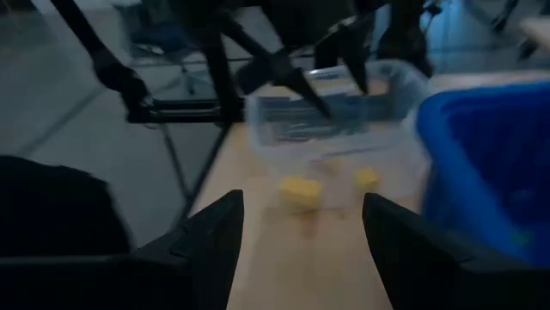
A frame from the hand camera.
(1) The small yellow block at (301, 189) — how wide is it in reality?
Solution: 1.7 in
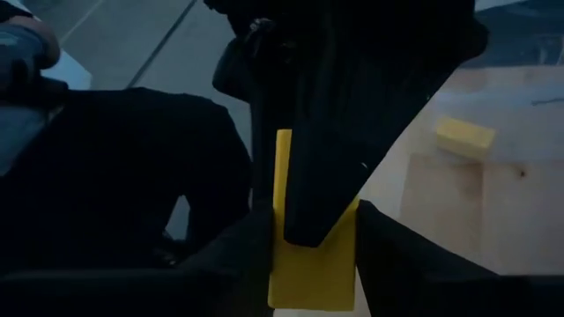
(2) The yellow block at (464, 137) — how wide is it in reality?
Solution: 1.6 in
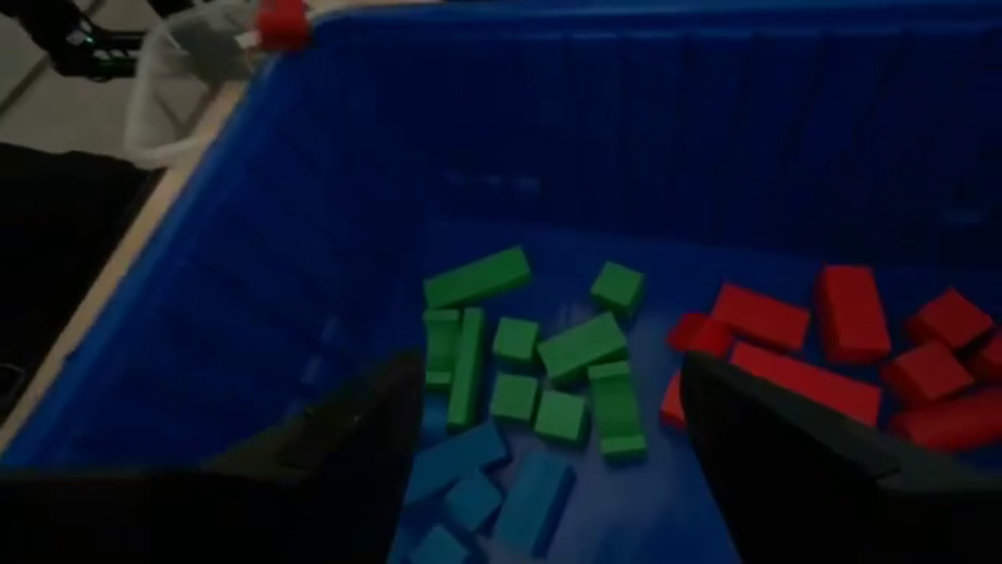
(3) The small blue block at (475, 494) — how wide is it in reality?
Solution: 1.4 in
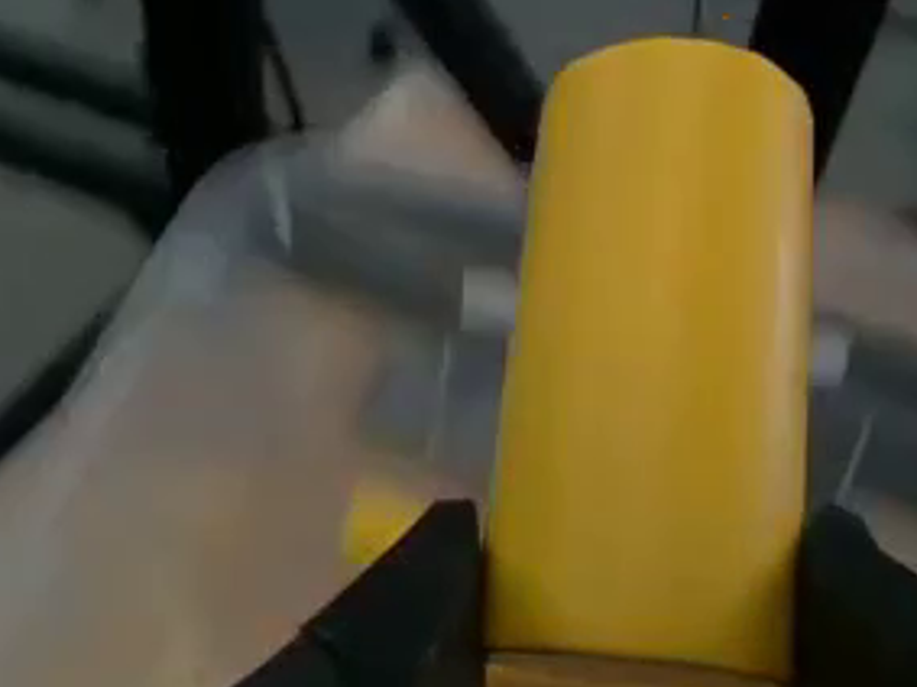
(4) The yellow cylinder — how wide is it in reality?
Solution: 1.1 in
